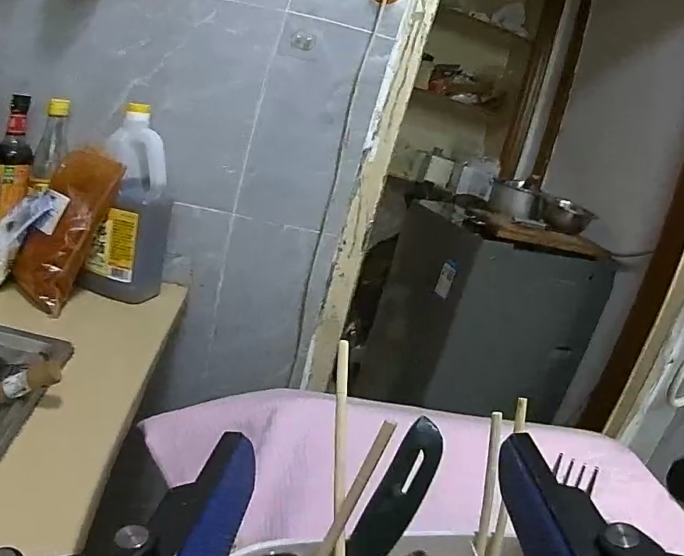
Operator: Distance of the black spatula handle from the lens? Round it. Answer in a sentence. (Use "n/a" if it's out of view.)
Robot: That's 17 centimeters.
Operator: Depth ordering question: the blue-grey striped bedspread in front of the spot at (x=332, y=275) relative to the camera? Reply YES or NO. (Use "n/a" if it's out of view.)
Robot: n/a
